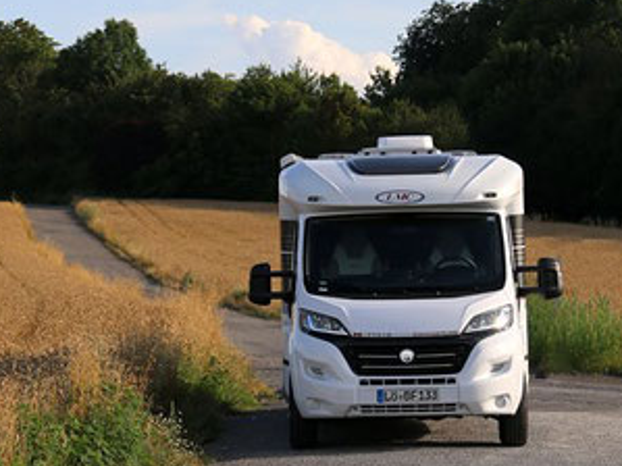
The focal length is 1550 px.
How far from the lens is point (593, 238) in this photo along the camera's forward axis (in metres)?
66.1

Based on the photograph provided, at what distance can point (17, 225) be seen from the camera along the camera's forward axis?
78.5 m

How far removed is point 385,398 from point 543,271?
2033mm

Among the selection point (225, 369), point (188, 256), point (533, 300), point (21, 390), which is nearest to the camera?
point (21, 390)

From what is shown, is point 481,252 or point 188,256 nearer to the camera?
point 481,252

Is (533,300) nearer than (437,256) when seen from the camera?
No

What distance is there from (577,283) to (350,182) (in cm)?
2853

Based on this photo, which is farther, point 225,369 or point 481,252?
point 225,369

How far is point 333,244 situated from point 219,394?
11.7 feet

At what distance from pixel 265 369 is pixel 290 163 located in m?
8.59

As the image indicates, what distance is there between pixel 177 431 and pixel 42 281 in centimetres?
2803

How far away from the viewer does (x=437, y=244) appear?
15839 mm

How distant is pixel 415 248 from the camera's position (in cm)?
1582

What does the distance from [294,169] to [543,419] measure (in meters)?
4.36

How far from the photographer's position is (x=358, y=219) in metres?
16.0

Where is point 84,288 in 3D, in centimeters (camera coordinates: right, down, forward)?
(-547, 133, 3714)

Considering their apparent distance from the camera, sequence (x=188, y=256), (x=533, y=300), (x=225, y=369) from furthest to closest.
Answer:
(x=188, y=256) → (x=533, y=300) → (x=225, y=369)

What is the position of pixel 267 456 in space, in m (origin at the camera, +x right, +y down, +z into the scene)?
(-0.43, 2.18, 15.09)

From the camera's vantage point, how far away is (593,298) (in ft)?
115

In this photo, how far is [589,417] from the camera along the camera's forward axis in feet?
61.0

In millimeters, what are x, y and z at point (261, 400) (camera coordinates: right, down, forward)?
(-664, 2226, 20555)

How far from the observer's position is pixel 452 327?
1499 centimetres

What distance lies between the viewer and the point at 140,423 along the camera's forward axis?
14.1 metres
